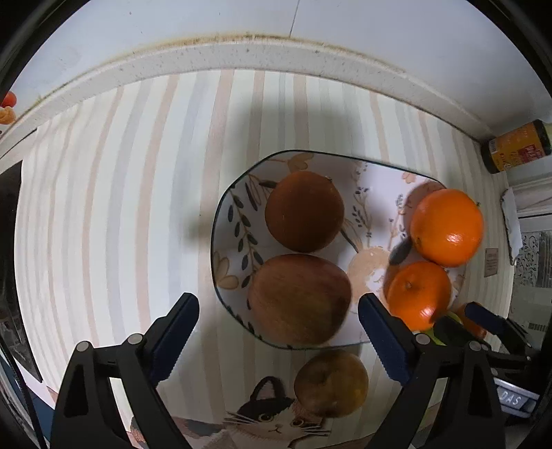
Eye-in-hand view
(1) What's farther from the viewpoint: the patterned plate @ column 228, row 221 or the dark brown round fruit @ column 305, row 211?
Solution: The patterned plate
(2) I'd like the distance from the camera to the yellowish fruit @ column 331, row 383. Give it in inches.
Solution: 5.0 inches
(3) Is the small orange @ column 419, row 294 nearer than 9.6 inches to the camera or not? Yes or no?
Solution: Yes
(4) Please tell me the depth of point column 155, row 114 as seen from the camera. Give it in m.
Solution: 0.169 metres
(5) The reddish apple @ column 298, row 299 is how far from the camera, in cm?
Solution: 10.9 centimetres
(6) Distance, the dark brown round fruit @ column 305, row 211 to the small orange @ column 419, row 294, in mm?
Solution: 111 millimetres
